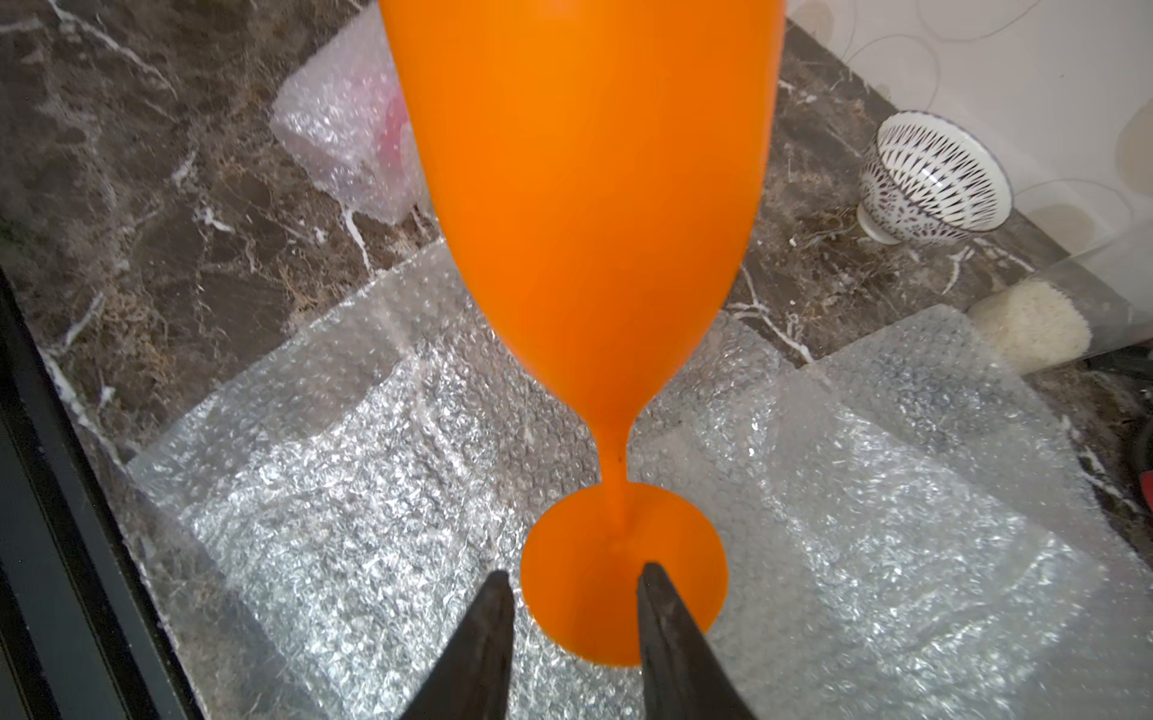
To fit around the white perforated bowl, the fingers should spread 119 millimetres.
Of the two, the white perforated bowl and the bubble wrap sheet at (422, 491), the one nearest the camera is the bubble wrap sheet.
